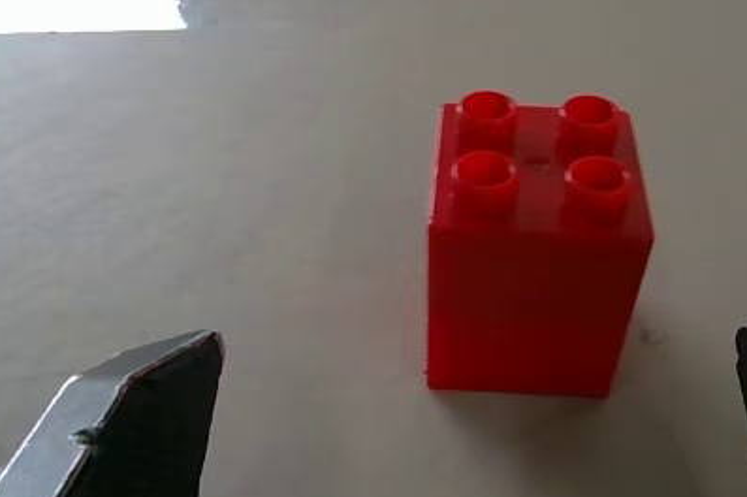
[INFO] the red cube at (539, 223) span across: 3 cm
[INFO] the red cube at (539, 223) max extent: 5 cm
